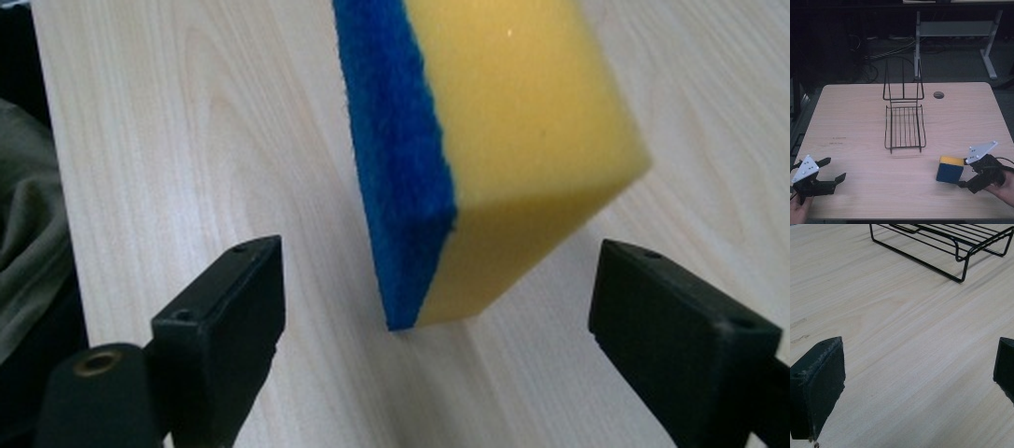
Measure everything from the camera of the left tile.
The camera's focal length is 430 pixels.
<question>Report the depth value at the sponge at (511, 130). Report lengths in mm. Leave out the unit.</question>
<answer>54</answer>
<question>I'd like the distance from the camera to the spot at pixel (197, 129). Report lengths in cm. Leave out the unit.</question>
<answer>18.2</answer>
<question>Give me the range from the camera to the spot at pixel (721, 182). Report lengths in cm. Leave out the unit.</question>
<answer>17.2</answer>
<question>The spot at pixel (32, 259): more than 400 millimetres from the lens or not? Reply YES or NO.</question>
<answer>NO.</answer>
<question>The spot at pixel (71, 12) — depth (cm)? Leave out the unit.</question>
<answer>20.5</answer>
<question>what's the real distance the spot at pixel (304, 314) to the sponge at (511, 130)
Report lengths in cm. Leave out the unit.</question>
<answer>12.1</answer>
